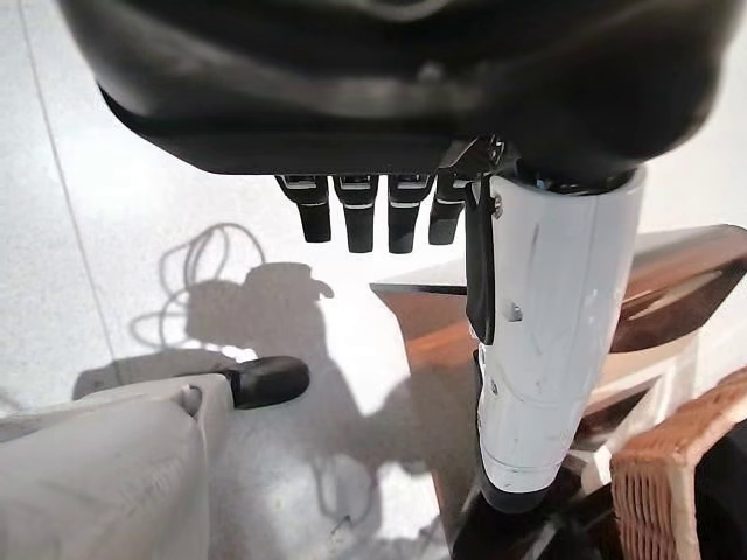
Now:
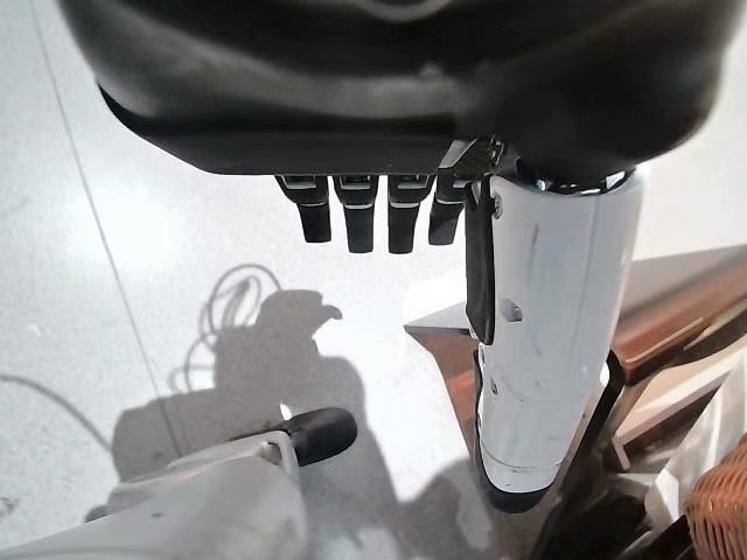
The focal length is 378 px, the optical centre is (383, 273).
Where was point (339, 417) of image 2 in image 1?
[292, 365]
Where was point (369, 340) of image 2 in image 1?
[333, 293]
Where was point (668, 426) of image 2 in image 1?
[620, 409]
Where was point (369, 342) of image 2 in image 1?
[333, 295]
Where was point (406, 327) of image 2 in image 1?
[373, 285]
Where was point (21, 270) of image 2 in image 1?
out of view
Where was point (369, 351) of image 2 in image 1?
[332, 304]
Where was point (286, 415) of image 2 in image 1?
[239, 358]
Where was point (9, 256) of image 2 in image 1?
out of view
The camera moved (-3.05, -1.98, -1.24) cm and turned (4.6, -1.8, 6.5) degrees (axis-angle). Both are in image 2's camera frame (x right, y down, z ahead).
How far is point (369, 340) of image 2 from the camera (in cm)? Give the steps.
In image 1: (333, 293)
Lens distortion: small
Corrected for the turn = (333, 293) rotated by (-4.6, 1.8, -6.5) degrees = (349, 328)
Shift in x = 349 − 369 = -20 px
Pixels from centre = 349 − 383 = -34 px
Depth = (focal length × move right − pixels from centre × move ahead) / shift = (378 × (-3.05) − (-34) × (-1.24)) / (-20) = (-1152.9 − 42.16) / (-20) = -1195.06 / (-20) = 59.8 cm
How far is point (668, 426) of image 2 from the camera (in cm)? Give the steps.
In image 1: (620, 409)
Lens distortion: small
Corrected for the turn = (620, 409) rotated by (-4.6, 1.8, -6.5) degrees = (661, 417)
Shift in y = 417 − 426 = -9 px, too small to triangulate
Depth by eye ≈ 72.5 cm
